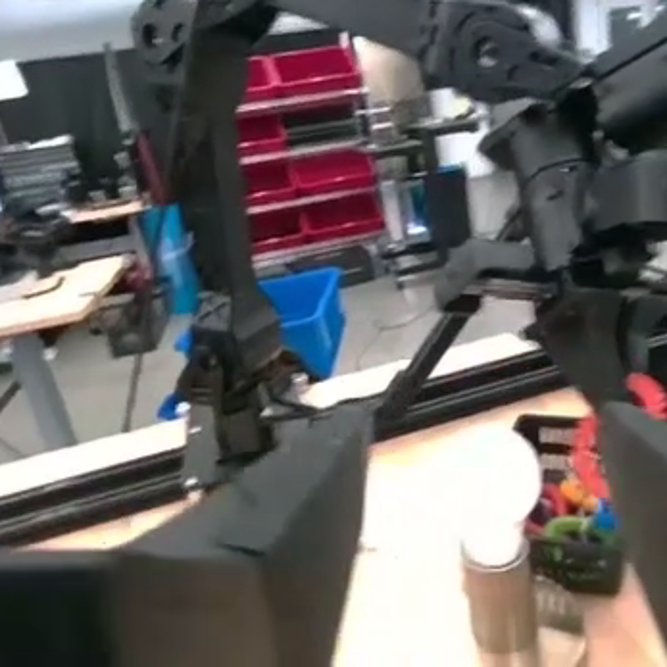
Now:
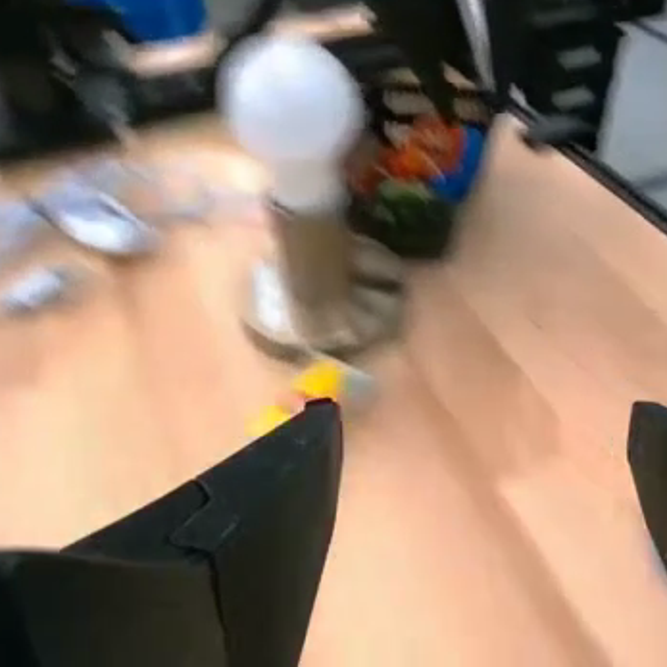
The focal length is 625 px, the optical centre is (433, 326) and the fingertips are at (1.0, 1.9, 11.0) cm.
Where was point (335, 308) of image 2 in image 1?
[520, 656]
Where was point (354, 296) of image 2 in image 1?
[538, 645]
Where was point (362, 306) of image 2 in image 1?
[545, 654]
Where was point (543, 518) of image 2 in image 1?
out of view
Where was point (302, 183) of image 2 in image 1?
[495, 541]
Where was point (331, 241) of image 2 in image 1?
[519, 591]
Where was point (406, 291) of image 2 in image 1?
[583, 632]
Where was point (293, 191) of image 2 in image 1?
[485, 547]
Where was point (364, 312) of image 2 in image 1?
[547, 659]
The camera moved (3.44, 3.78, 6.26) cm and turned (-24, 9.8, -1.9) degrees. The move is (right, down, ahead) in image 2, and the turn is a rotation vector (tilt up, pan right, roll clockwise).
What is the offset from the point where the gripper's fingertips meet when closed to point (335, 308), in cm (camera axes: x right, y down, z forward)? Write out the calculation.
Match in image 1: (520, 656)
Lens distortion: small
With the camera's turn undone = (520, 656) rotated by (24, -9.8, 1.9) degrees = (402, 367)
Disparity in x = 402 - 335 = 67 px
Pixels from centre = 402 - 433 = -31 px
Depth = (focal length * move right - pixels from centre * move ahead) / disparity = (625 * 3.44 - (-31) * 6.26) / 67 = (2150 - (-194.06)) / 67 = 2344.06 / 67 = 35.0 cm
Right of the camera = (x - centre x) * depth / focal length = (335 - 433) * 35.0 / 625 = -5.5 cm
Down from the camera = (y - centre y) * depth / focal length = (308 - 326) * 35.0 / 625 = -1.0 cm
From the fingertips = (right, down, depth) - fingertips = (-5.5, -1.0, 35.0) - (1.0, 1.9, 11.0) = (-6.5, -2.9, 24.0) cm
If I closed now, would that point be between the fingertips? no
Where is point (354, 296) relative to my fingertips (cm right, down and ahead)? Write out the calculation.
Match in image 1: (538, 645)
Lens distortion: small
With the camera's turn undone = (538, 645) rotated by (24, -9.8, 1.9) degrees = (418, 358)
Disparity in x = 418 - 354 = 64 px
Pixels from centre = 418 - 433 = -15 px
Depth = (focal length * move right - pixels from centre * move ahead) / disparity = (625 * 3.44 - (-15) * 6.26) / 64 = (2150 - (-93.9)) / 64 = 2243.9 / 64 = 35.1 cm
Right of the camera = (x - centre x) * depth / focal length = (354 - 433) * 35.1 / 625 = -4.4 cm
Down from the camera = (y - centre y) * depth / focal length = (296 - 326) * 35.1 / 625 = -1.7 cm
From the fingertips = (right, down, depth) - fingertips = (-4.4, -1.7, 35.1) - (1.0, 1.9, 11.0) = (-5.4, -3.6, 24.1) cm
If I closed now, would that point be between the fingertips? no
